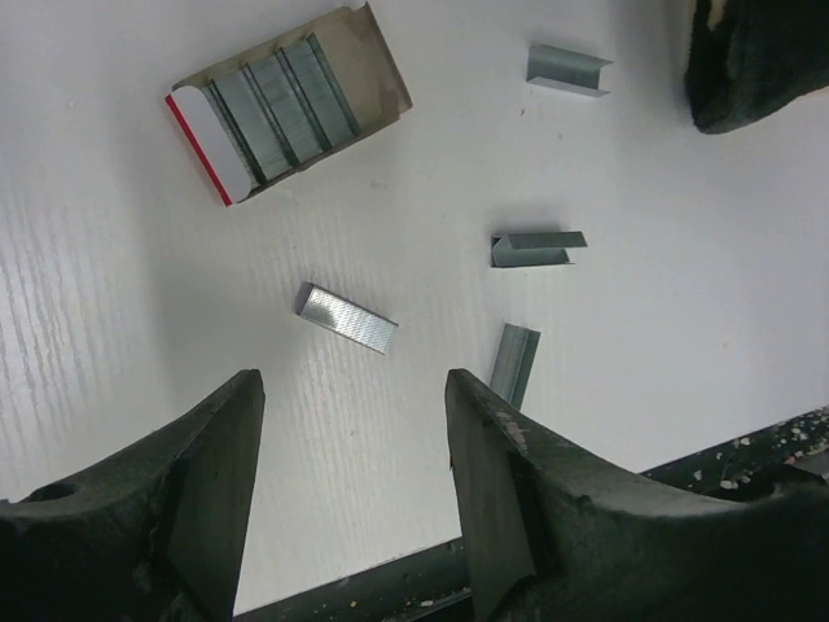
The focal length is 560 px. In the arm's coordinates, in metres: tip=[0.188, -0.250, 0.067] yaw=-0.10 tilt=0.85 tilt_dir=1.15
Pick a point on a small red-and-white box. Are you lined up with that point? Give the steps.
Small red-and-white box: pixel (290, 101)
Spot straight below the gripper: (299, 350)
Offset right in the image ≈ -0.004 m
Offset up in the image ≈ 0.086 m
Image right, in the arm's axes = (cos(yaw), sin(yaw)) = (cos(-0.10), sin(-0.10)) = (0.995, -0.100)
Image up, in the arm's axes = (-sin(yaw), cos(yaw)) = (0.100, 0.995)
Move = offset right × image right + offset up × image up = -0.004 × (0.995, -0.100) + 0.086 × (0.100, 0.995) = (0.005, 0.086) m
New position = tip + move = (0.188, -0.250) + (0.005, 0.086) = (0.193, -0.164) m
Distance to move = √(0.005² + 0.086²) = 0.086 m
Lined up (within 0.02 m)? 0.086 ≥ 0.02, so no
